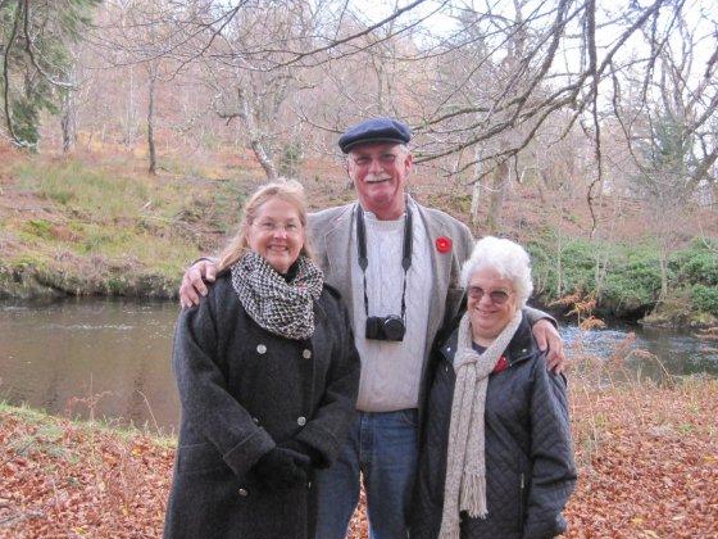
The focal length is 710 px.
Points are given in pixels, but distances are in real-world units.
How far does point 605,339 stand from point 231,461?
1518cm

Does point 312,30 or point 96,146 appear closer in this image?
point 312,30

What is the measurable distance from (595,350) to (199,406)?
1326 centimetres

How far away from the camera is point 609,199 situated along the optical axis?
73.2 feet

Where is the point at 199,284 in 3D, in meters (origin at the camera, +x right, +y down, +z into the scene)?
(-0.53, 0.05, 2.40)

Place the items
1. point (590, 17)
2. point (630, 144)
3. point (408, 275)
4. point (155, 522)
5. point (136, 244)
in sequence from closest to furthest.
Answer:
point (408, 275), point (590, 17), point (630, 144), point (155, 522), point (136, 244)

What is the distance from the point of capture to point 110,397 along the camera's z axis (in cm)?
1056

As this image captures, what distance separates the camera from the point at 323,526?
8.87 ft

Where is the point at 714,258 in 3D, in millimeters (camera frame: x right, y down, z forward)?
(10388, -319, 20647)

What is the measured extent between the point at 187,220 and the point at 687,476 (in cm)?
2156

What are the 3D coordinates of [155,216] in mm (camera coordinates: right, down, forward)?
(-6994, -1835, 24590)

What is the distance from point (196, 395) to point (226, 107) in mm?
15547

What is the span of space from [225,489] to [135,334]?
13318 millimetres

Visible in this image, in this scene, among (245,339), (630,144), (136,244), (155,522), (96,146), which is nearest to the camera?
(245,339)

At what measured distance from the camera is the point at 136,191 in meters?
25.8

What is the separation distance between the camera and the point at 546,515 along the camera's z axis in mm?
2295

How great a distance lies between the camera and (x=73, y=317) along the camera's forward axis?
16.3m

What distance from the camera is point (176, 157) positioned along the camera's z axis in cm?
3138

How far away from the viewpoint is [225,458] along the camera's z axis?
222 centimetres

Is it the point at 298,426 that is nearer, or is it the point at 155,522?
the point at 298,426

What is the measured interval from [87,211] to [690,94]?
2204cm

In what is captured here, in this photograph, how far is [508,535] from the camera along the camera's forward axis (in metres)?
2.42

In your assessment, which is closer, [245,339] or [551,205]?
[245,339]
